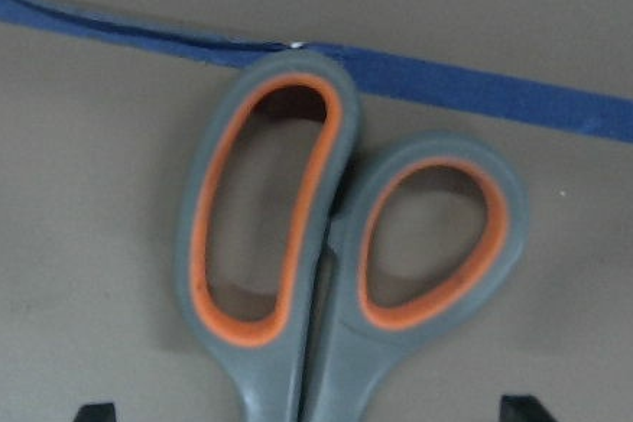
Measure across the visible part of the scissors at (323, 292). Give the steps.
Real size ≈ 6.6 cm
Edges: (186, 184), (404, 356)
Apparent size = √((404 − 186)² + (356 − 184)²) = 278 px
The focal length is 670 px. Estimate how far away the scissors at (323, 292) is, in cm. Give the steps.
Depth = focal length × real size / apparent size = 670 × 6.6 / 278 = 15.9 cm
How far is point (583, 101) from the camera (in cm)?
15.8
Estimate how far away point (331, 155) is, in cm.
15.6
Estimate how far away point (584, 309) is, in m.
0.165
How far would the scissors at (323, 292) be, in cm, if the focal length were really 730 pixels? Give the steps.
Depth = focal length × real size / apparent size = 730 × 6.6 / 278 = 17.3 cm
